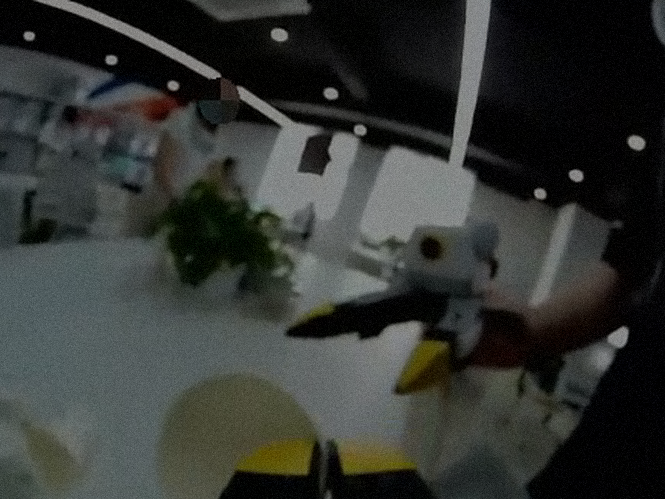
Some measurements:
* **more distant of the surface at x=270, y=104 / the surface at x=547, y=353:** The surface at x=270, y=104.
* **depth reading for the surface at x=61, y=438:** 0.19 metres.
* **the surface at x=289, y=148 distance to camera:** 5.67 metres.
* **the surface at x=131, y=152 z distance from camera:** 4.16 metres.
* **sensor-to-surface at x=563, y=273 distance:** 3.82 metres.
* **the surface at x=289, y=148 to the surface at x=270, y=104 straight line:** 0.91 metres.
